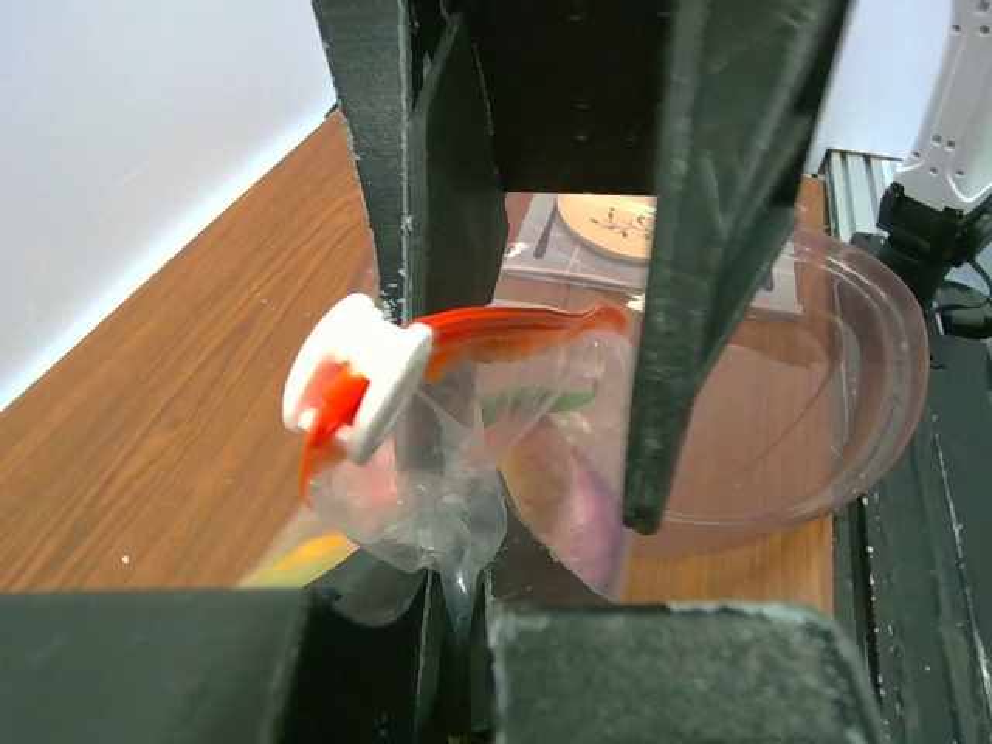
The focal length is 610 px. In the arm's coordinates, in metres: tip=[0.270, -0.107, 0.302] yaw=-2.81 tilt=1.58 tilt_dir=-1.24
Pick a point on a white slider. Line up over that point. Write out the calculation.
White slider: pixel (391, 355)
Where the gripper would land: (472, 476)
Error right in the picture ≈ -0.007 m
Error up in the picture ≈ -0.017 m, after correcting for the viewing angle (in raw pixels, the point is above the landing spot)
Picture right, in the arm's axes = (cos(yaw), sin(yaw)) = (cos(-2.81), sin(-2.81)) = (-0.946, -0.326)
Picture up, in the arm's axes = (-sin(yaw), cos(yaw)) = (0.326, -0.946)
Move = error right × picture right + error up × picture up = -0.007 × (-0.946, -0.326) + (-0.017) × (0.326, -0.946) = (0.001, 0.018) m
Goal = tip + move = (0.270, -0.107) + (0.001, 0.018) = (0.271, -0.089) m
Distance to move = √(0.001² + 0.018²) = 0.018 m
Lined up already (within 0.02 m)? 0.018 < 0.02, so yes
